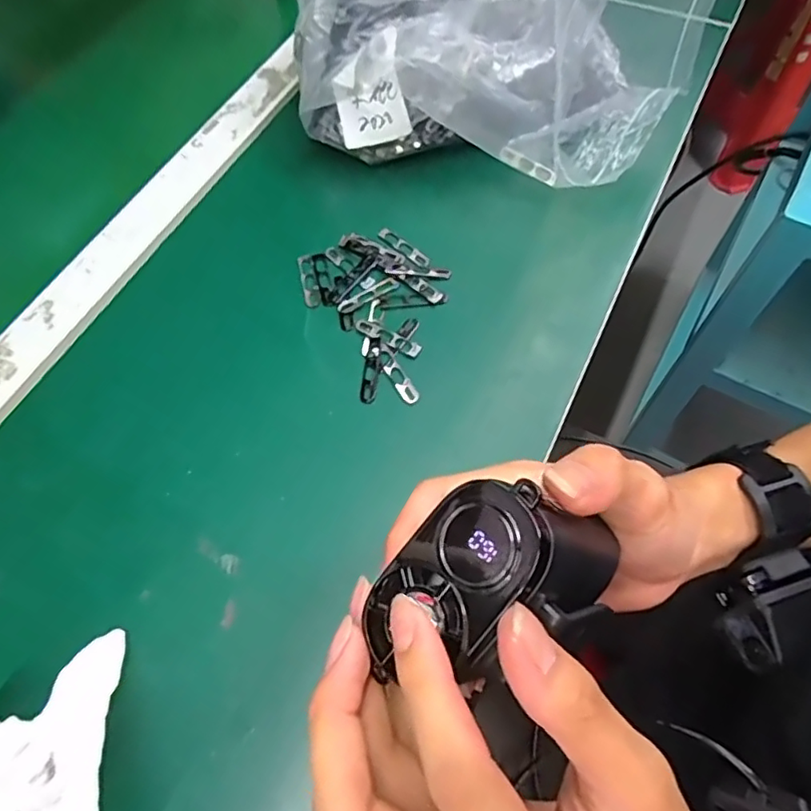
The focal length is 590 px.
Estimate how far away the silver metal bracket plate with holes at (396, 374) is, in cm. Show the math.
Endpoints: (381, 346), (417, 402)
True size ≈ 4.0 cm
Size in the image = sqrt((417 - 381)^2 + (402 - 346)^2) = 67 px
Depth = focal length * true size / size in the image = 590 * 4.0 / 67 = 35.2 cm
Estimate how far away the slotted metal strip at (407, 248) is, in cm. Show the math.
Endpoints: (380, 231), (429, 266)
True size ≈ 4.1 cm
Size in the image = sqrt((429 - 380)^2 + (266 - 231)^2) = 60 px
Depth = focal length * true size / size in the image = 590 * 4.1 / 60 = 40.3 cm
